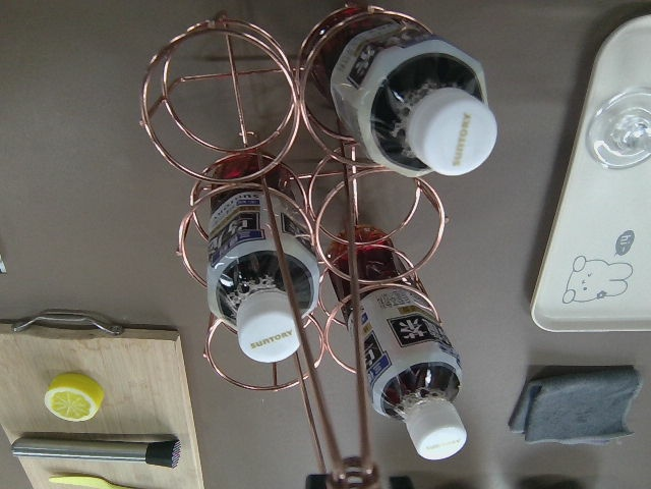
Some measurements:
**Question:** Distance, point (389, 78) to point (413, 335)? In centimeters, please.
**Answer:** 16.5 cm

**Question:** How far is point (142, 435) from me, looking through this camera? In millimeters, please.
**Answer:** 570 mm

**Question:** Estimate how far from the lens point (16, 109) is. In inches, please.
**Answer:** 15.2 in

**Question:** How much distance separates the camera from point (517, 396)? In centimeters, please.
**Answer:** 57.5 cm

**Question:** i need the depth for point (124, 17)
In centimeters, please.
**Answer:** 34.9 cm

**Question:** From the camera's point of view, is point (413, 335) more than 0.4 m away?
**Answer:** No

